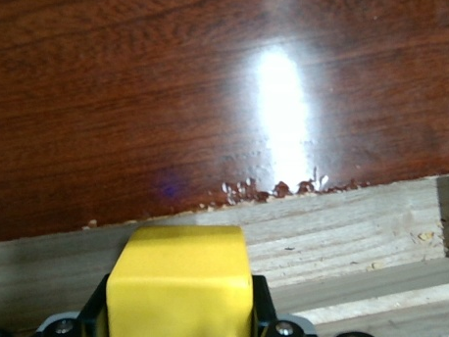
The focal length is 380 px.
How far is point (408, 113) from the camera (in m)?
0.162
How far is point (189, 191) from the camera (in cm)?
15.3
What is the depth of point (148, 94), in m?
0.154
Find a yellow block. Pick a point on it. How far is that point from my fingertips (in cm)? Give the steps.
Where the fingertips would meet: at (187, 296), depth ≈ 16.4 cm
Yellow block: at (180, 294), depth ≈ 13.0 cm
Ahead = object depth − fingertip depth = 13.0 − 16.4 = -3.4 cm
Right of the fingertips ≈ 0.0 cm
Down from the fingertips ≈ -1.3 cm
Total distance = √(ahead² + right² + down²) = √((-3.4)² + 0.0² + (-1.3)²) = 3.6 cm
